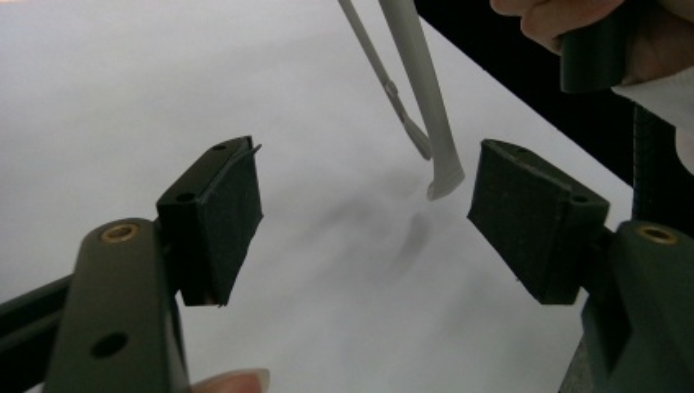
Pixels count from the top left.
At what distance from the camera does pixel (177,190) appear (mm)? around 80 millimetres
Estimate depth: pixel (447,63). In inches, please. around 18.2 inches
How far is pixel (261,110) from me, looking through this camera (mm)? around 308 millimetres
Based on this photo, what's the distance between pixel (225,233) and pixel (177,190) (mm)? around 16 millimetres
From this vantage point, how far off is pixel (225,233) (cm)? around 8.9 centimetres
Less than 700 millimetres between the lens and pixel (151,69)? yes
